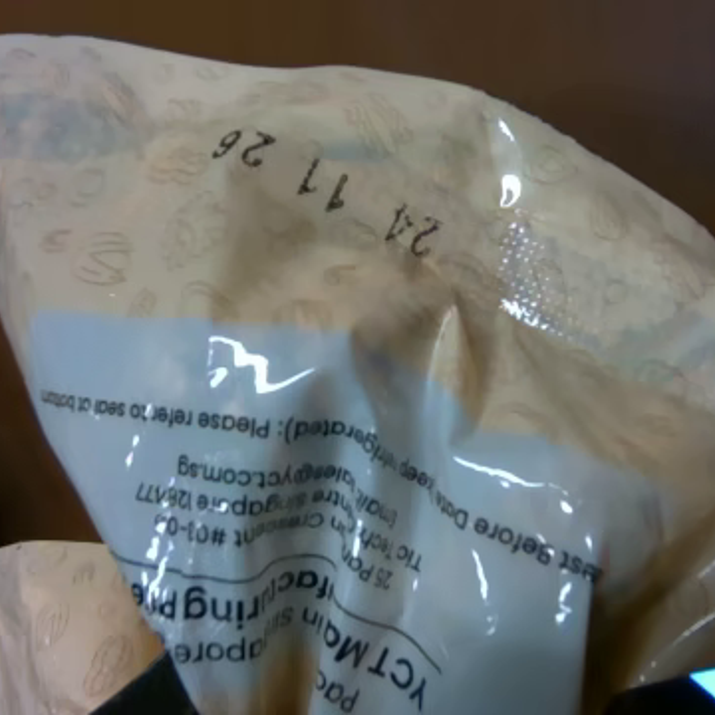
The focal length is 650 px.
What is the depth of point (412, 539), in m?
0.067
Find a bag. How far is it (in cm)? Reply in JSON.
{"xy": [455, 429], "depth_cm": 6.9}
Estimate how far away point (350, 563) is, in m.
0.066
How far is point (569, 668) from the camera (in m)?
0.064
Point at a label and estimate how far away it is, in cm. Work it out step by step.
Position in the image: (350, 537)
Endpoints: (88, 510), (598, 536)
Size in the image = √((598 − 88)² + (536 − 510)²) = 511 px
Physical size ≈ 5.2 cm
Depth = focal length × physical size ÷ size in the image = 650 × 5.2 ÷ 511 = 6.6 cm
